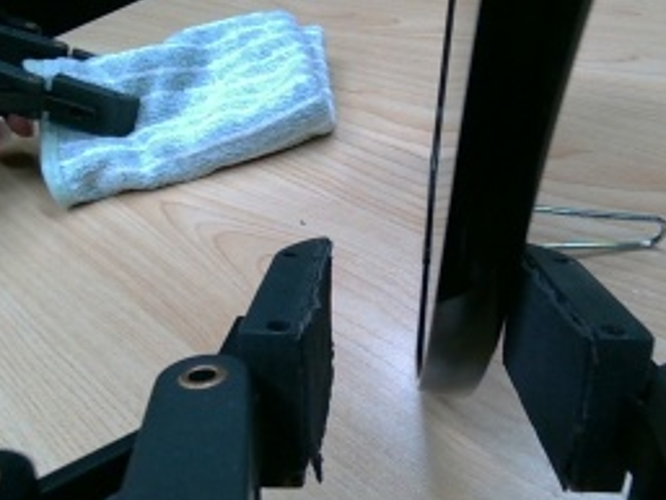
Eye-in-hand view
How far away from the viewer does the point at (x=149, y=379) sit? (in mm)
199mm.
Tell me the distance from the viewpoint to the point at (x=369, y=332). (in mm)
193mm.
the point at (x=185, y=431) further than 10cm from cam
No.
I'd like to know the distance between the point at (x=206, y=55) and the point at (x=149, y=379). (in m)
0.201m.
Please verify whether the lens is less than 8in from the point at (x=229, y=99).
No.
